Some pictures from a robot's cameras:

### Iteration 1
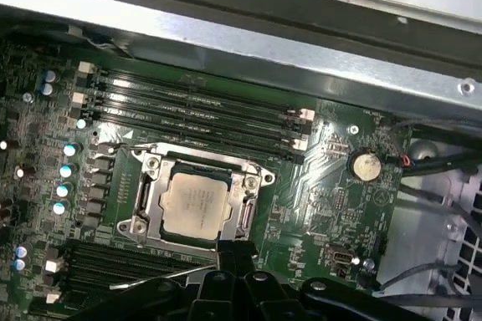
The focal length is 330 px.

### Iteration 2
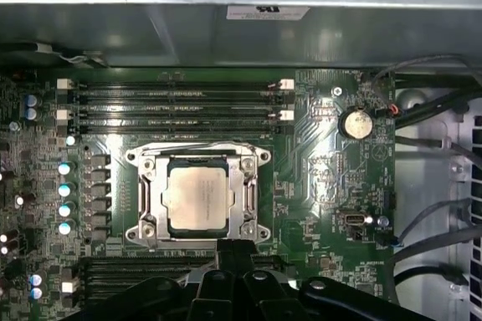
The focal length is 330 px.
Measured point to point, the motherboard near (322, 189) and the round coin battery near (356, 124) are 5.3 cm apart.
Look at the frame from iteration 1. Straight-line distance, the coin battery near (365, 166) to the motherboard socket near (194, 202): 12.4 cm.
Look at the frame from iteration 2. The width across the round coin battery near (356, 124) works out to 2.4 cm.
